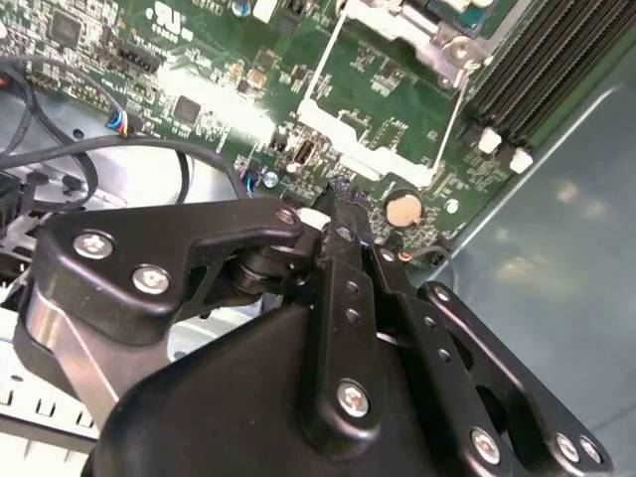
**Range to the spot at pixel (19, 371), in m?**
Approximately 0.171 m.

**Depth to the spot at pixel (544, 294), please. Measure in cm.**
It's roughly 22.4 cm from the lens.

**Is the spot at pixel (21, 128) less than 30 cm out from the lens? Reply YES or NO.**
YES

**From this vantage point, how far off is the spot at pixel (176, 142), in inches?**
7.5 in.

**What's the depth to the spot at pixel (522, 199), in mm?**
It's roughly 201 mm from the lens.

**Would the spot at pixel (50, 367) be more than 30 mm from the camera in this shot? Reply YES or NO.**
YES

